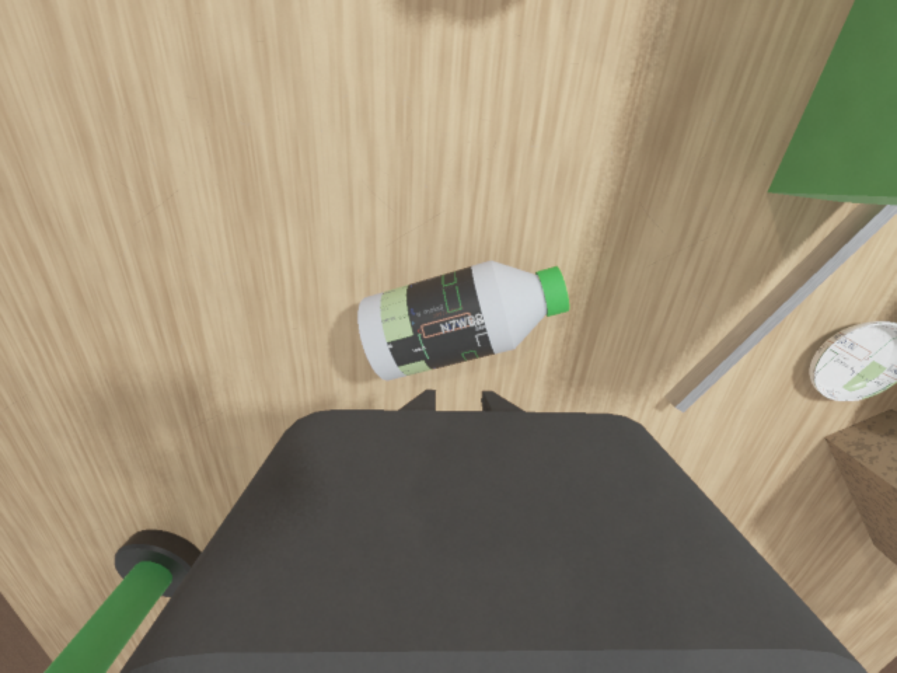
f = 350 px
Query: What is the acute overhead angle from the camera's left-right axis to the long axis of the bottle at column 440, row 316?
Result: 17°
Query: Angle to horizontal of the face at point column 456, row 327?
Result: 9°
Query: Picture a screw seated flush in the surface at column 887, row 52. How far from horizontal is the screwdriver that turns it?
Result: 0°
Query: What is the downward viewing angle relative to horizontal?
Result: 66°
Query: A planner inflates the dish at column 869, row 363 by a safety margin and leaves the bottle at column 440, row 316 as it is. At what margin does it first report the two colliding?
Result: 19.4 centimeters
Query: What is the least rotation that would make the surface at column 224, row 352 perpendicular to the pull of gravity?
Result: 0°
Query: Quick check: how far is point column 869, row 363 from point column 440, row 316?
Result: 32.3 centimeters
